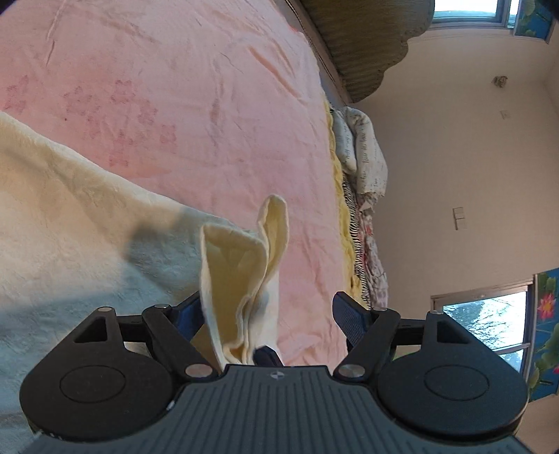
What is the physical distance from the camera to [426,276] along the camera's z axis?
1749 millimetres

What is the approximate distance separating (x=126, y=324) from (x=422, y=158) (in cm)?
218.2

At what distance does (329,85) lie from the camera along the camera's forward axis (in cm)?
113.7

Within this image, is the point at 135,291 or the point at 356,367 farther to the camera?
the point at 135,291

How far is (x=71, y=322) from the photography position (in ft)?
0.321

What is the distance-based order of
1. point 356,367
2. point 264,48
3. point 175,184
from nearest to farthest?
1. point 356,367
2. point 175,184
3. point 264,48

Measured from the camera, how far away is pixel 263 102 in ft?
1.079

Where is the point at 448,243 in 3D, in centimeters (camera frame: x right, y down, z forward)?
(130.4, 7.1, 167.7)

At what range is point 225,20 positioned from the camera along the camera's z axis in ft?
0.852

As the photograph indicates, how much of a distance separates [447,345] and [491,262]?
2.132 meters

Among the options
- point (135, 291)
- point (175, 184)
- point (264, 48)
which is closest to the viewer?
point (135, 291)

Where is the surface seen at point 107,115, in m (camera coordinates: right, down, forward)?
(-0.111, -0.078, 0.130)

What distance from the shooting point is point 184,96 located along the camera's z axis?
0.637ft

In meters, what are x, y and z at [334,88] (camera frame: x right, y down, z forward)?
(0.318, -0.801, 1.249)

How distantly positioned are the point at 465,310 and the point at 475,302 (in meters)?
0.107

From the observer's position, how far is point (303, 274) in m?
0.376

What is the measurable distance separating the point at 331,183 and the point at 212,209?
435mm

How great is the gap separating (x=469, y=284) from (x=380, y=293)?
3.888 feet

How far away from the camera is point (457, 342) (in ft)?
0.224

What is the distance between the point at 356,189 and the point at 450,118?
1.491 meters

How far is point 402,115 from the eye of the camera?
1849 mm

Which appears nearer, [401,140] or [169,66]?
[169,66]

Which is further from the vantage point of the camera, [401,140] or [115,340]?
[401,140]
